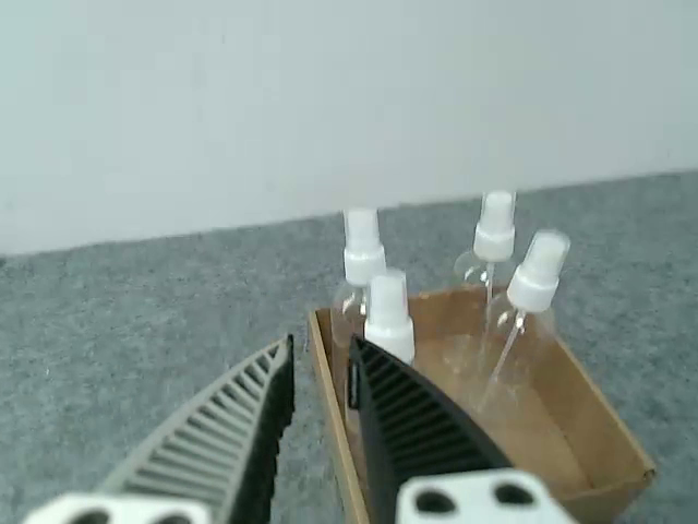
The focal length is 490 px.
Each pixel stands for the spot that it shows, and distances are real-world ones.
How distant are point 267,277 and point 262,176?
0.379 feet

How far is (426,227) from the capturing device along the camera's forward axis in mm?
568

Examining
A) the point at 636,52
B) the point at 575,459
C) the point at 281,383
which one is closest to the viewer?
the point at 281,383

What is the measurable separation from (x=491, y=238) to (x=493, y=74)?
0.270 meters

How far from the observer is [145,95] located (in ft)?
1.481

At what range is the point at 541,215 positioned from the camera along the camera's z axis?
558 mm

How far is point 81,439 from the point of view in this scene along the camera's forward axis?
1.125 ft

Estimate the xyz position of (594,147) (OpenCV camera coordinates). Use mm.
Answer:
(302, -145, 606)

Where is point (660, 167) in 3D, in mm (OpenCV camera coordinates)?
(411, -130, 650)

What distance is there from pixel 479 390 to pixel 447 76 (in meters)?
0.317

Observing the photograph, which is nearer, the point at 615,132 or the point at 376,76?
the point at 376,76

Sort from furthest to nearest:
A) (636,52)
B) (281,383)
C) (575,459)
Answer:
(636,52) → (575,459) → (281,383)

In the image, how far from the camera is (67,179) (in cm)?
47.9

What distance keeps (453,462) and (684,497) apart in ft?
1.041

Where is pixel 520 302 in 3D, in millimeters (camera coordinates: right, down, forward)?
(105, 23, 301)

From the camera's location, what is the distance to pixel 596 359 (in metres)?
0.401

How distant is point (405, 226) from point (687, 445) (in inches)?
13.08

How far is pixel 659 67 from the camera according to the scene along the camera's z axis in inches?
21.79

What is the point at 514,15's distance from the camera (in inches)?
19.00

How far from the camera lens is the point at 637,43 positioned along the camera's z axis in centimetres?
52.9

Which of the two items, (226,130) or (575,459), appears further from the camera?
(226,130)

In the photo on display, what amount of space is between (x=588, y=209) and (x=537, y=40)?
0.194 metres

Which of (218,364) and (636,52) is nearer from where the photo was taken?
(218,364)
